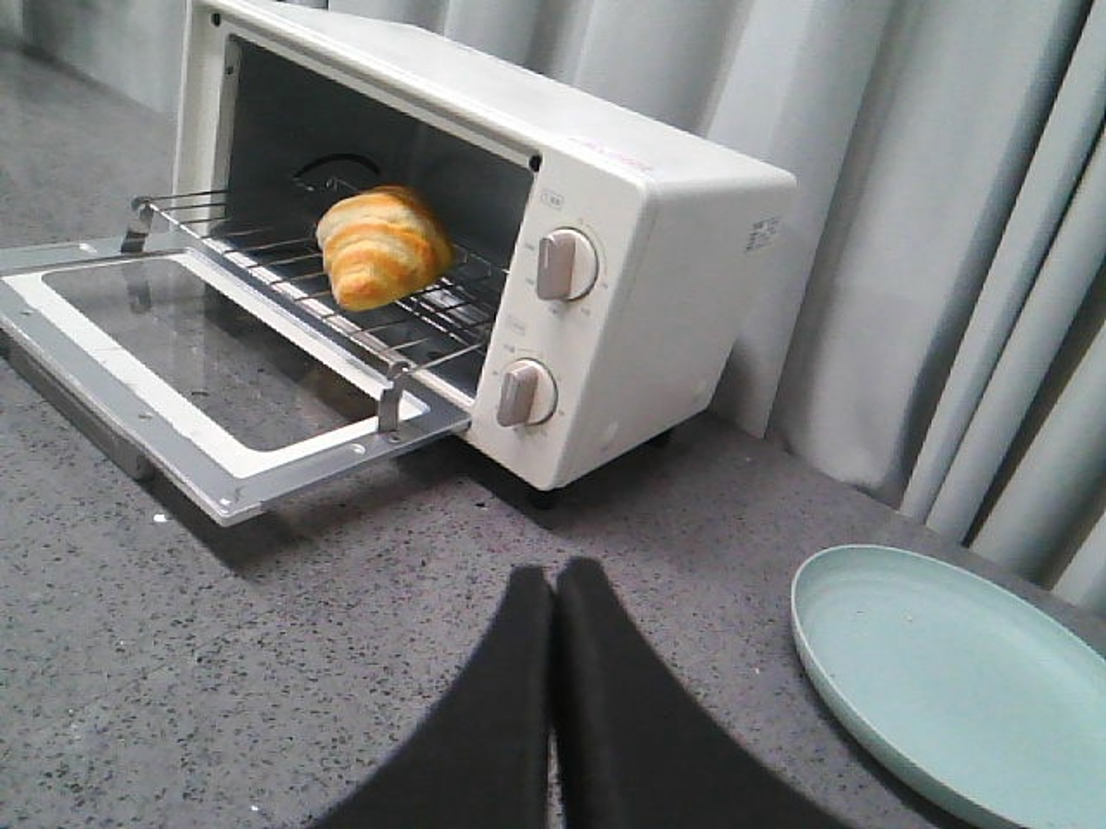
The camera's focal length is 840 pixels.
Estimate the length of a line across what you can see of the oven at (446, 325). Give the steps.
Real span ≈ 39.6 cm
Edges: (133, 203), (685, 418)
Apparent span = √((685 − 133)² + (418 − 203)²) = 592 px
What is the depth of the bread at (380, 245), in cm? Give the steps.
Real span ≈ 7.6 cm
Edges: (323, 267), (439, 223)
Apparent span = √((439 − 323)² + (267 − 223)²) = 124 px
Depth = focal length × real span / apparent span = 840 × 7.6 / 124 = 51.5 cm
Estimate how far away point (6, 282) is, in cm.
49.0
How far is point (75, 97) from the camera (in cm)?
98.0
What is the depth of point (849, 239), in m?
0.654
